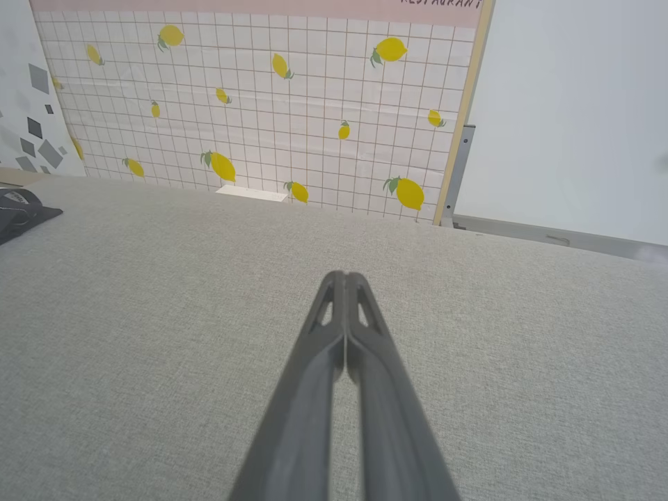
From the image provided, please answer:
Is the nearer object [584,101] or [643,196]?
[584,101]

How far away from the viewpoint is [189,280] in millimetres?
355

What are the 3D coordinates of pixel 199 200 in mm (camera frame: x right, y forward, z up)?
(-206, 529, 77)

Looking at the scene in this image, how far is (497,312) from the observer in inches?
13.51

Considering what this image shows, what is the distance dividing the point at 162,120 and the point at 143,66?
0.15m

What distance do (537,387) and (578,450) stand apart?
5.0cm

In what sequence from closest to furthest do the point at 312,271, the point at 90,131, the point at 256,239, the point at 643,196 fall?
the point at 312,271
the point at 256,239
the point at 643,196
the point at 90,131

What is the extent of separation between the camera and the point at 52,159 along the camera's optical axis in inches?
48.56

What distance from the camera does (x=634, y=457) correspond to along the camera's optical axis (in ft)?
0.77

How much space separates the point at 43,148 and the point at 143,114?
19.60 inches

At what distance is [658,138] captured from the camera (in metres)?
0.89

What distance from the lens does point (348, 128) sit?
936 millimetres

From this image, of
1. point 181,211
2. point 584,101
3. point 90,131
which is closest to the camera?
point 181,211

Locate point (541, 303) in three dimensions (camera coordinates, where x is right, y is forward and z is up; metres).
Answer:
(0.220, 0.363, -0.056)

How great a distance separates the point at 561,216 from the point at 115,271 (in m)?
1.19

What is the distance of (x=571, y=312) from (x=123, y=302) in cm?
44.9

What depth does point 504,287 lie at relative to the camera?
379 mm

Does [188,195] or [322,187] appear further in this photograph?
[322,187]

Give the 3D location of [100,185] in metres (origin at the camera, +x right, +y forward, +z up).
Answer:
(-0.390, 0.568, 0.109)

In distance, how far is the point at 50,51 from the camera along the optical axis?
100.8cm

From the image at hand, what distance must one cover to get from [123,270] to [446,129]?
80.1 centimetres

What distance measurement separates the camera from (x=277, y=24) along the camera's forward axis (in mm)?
843

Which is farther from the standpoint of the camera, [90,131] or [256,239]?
[90,131]
